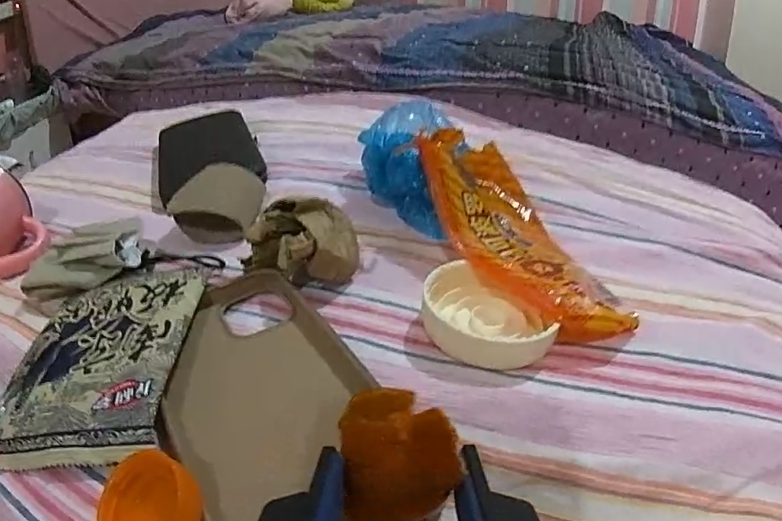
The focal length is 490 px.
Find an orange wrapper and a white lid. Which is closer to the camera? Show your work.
Orange wrapper: at (503, 241), depth: about 23.8 cm
White lid: at (488, 320), depth: about 20.2 cm
Depths: 20.2 < 23.8
Closer: white lid
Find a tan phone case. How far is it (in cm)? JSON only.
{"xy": [253, 398], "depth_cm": 18.0}
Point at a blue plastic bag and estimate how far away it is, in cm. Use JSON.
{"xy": [395, 163], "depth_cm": 26.3}
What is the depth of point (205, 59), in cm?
96.9
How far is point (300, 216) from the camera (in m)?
0.226
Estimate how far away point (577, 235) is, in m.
0.272
